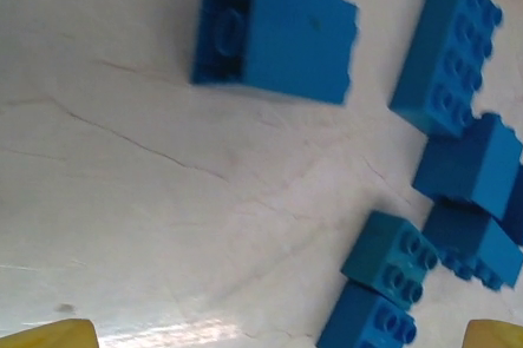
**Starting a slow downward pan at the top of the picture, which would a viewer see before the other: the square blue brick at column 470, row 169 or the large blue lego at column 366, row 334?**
the square blue brick

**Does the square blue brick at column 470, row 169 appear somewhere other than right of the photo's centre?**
no

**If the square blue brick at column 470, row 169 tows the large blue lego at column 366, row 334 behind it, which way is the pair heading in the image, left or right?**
right

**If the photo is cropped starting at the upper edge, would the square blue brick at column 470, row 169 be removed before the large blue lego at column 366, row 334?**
yes

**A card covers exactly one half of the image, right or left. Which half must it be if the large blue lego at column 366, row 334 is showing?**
left

